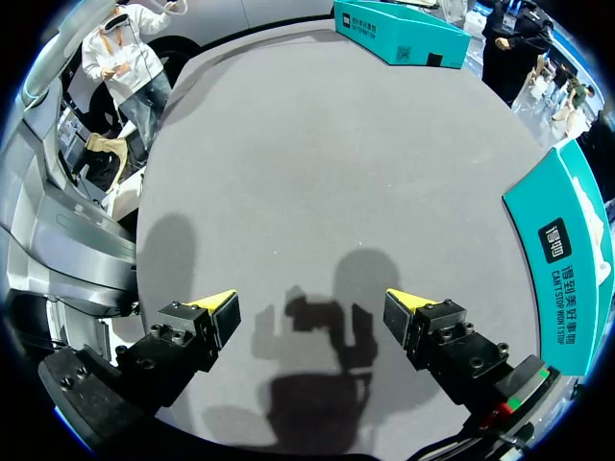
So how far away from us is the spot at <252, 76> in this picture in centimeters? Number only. 40.0
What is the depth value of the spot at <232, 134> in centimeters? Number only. 31.7
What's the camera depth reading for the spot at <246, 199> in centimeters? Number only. 26.4
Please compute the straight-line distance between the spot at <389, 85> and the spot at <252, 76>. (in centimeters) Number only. 32.8
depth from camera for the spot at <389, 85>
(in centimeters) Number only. 33.5
